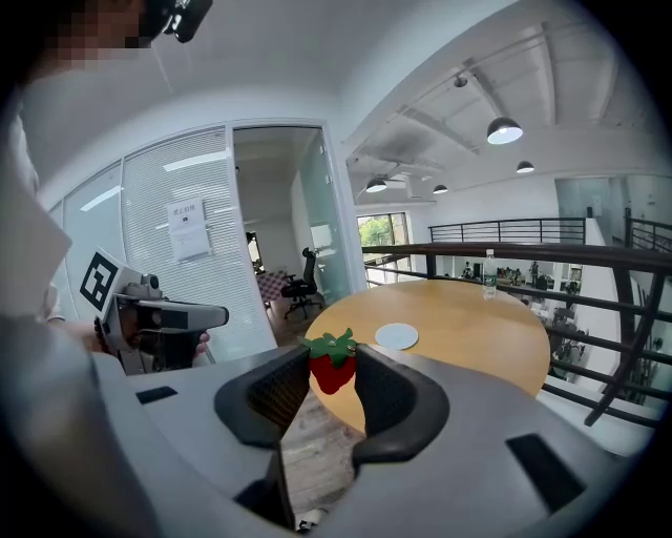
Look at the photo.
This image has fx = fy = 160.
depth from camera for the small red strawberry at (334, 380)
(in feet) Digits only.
0.3
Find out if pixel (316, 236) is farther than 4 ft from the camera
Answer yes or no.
yes
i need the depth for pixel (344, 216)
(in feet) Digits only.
5.0
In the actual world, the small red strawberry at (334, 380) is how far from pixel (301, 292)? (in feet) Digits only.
8.7
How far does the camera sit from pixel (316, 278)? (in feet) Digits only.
8.9
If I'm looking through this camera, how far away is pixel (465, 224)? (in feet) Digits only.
15.3
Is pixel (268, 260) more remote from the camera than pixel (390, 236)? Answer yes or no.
no
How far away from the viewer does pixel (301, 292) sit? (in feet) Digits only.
8.7
